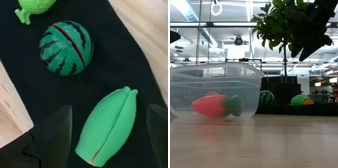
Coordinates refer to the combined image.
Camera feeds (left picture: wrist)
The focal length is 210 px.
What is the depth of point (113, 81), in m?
0.258
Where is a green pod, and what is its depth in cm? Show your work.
Position in the image: (109, 127)
Edge pixels: (86, 161), (131, 89)
Size in the image = √((131 − 86)² + (161 − 89)²) = 85 px
Physical size ≈ 9.6 cm
Depth = focal length × physical size ÷ size in the image = 210 × 9.6 ÷ 85 = 23.7 cm
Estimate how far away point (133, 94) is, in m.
0.246
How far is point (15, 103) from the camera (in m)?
0.264
